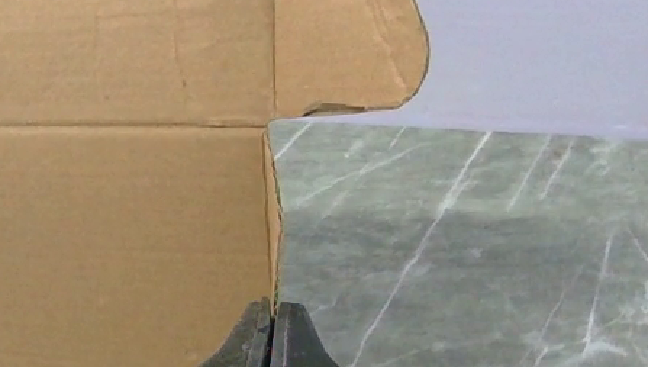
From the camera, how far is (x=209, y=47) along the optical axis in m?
0.178

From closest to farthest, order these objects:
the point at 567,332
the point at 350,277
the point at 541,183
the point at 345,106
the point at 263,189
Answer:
the point at 345,106 < the point at 263,189 < the point at 567,332 < the point at 350,277 < the point at 541,183

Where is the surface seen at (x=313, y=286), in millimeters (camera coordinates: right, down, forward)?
(-7, 69, 416)

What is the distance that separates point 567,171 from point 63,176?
37.9 centimetres

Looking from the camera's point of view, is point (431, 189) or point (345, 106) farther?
point (431, 189)

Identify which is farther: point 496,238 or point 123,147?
point 496,238

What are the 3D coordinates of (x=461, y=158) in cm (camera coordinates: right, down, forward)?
(10.6, -1.8, 49.5)

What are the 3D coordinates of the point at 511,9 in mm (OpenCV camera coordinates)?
(131, -121, 456)

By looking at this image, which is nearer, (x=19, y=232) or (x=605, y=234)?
(x=19, y=232)

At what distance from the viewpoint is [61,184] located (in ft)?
0.638

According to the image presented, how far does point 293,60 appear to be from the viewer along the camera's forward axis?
168 millimetres

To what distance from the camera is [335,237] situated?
0.447m

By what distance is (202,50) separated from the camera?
17.9 cm

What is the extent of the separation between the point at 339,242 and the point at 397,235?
0.134 ft

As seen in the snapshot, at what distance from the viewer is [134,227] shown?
0.635 feet

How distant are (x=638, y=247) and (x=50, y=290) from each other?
14.17 inches

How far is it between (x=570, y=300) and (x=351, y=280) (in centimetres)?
13.7

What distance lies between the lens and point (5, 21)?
187 mm

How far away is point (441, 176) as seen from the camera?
48.2 centimetres

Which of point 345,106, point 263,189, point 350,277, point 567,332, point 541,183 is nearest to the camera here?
point 345,106

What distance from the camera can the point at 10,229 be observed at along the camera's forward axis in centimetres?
20.1

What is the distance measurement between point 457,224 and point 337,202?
91mm

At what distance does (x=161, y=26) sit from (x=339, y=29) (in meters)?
0.054
